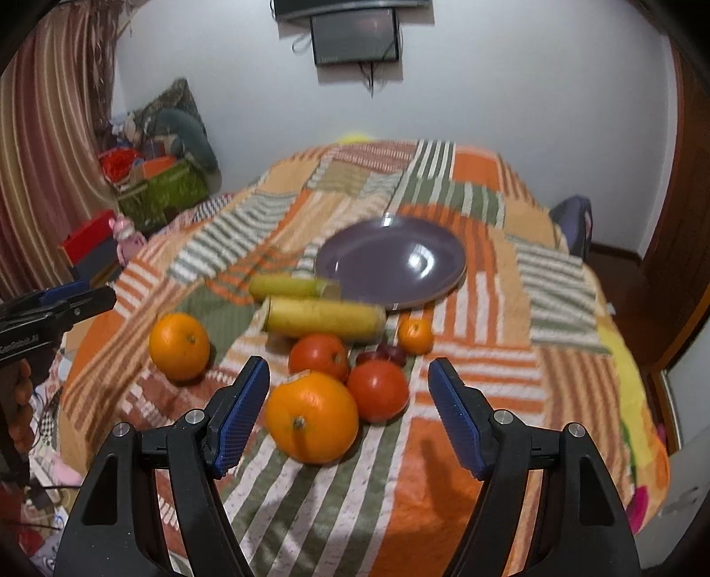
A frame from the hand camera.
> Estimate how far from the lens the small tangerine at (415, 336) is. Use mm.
about 234 mm
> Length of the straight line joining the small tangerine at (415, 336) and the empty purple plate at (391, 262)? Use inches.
about 5.7 in
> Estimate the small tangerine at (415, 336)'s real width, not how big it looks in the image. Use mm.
about 33 mm
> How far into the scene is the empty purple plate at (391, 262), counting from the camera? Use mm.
about 356 mm
